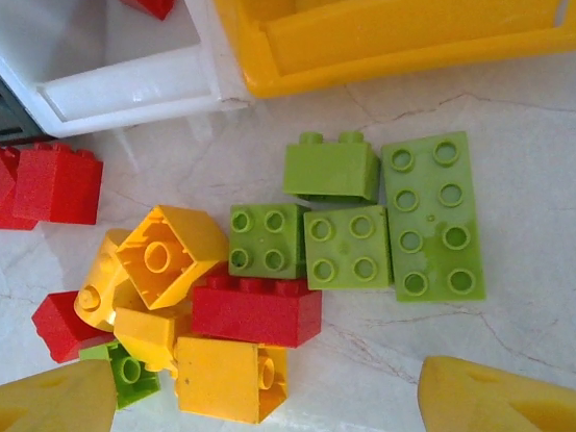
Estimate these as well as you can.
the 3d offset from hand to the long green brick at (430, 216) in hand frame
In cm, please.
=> Right by 6.3 cm / up by 0.8 cm / forward by 7.2 cm
